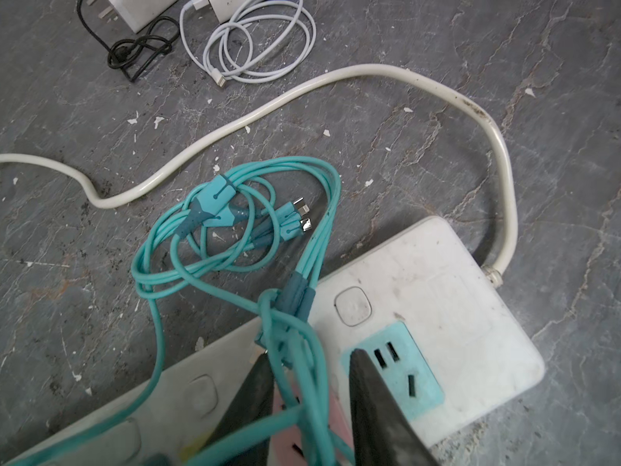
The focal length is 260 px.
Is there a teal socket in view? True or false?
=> True.
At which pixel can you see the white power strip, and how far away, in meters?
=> x=443, y=282, 0.12 m
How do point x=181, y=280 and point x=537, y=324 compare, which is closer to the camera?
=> Point x=537, y=324, by the look of it.
